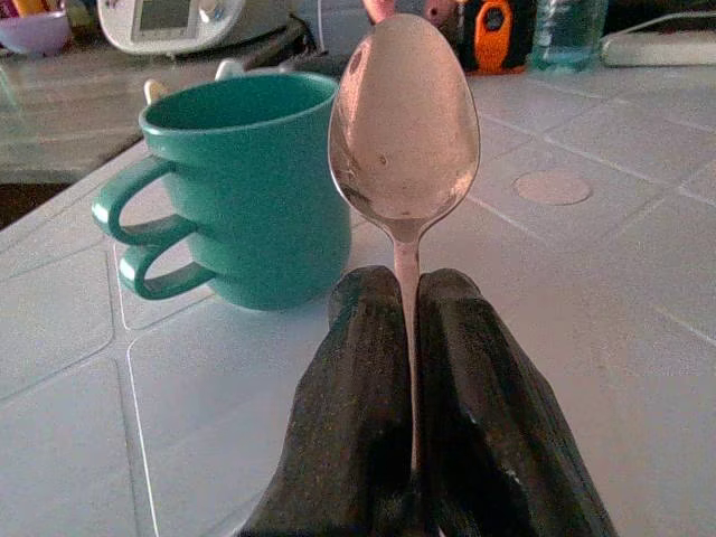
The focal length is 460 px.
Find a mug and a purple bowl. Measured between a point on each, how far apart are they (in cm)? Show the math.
Mug: at (237, 144), depth ≈ 15.1 cm
Purple bowl: at (43, 33), depth ≈ 86.0 cm
Offset in the image plane ≈ 68.4 cm
Depth offset = 86.0 - 15.1 = 70.9 cm
Distance = √(offset in the image plane² + depth offset²) = √(68.4² + 70.9²) = 98.5 cm
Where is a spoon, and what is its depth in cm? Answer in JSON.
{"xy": [404, 133], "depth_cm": 12.1}
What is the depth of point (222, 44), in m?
0.71
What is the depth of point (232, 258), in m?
0.18
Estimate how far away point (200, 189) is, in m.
0.16
